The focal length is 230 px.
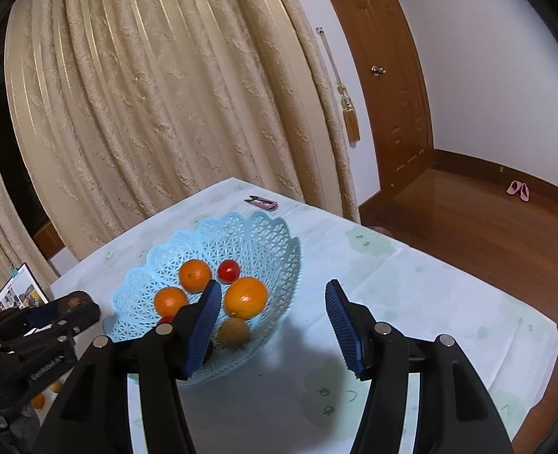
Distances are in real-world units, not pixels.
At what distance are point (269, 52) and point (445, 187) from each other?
1.739 m

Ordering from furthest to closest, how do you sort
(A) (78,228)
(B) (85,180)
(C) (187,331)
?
(A) (78,228)
(B) (85,180)
(C) (187,331)

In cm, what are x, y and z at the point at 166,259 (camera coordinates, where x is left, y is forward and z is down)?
(14.3, 26.4, 4.2)

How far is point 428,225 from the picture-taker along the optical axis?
4.226 feet

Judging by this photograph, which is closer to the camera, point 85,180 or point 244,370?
point 244,370

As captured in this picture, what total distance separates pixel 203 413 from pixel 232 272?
14.9 cm

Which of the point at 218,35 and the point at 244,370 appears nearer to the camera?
the point at 244,370

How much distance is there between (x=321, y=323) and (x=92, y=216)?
0.801 metres

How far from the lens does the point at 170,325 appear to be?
0.074 meters

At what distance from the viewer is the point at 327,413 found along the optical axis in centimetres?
10.9

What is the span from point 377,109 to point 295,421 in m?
1.575

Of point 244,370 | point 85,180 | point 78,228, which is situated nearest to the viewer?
point 244,370

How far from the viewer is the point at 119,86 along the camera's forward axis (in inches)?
20.66

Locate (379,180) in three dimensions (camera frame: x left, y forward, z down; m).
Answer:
(-0.697, 1.444, -0.323)

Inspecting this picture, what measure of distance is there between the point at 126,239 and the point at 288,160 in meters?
0.653

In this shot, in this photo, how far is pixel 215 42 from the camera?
58.8 cm

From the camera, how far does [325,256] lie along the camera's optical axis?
242 millimetres

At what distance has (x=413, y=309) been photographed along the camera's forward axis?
15.2 centimetres

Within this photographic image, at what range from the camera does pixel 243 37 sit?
60.5 centimetres

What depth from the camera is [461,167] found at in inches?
63.91

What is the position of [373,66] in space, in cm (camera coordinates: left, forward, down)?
(-63.4, 112.6, -105.0)

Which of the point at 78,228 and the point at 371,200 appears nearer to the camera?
the point at 78,228

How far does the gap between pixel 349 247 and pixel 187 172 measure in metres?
0.605
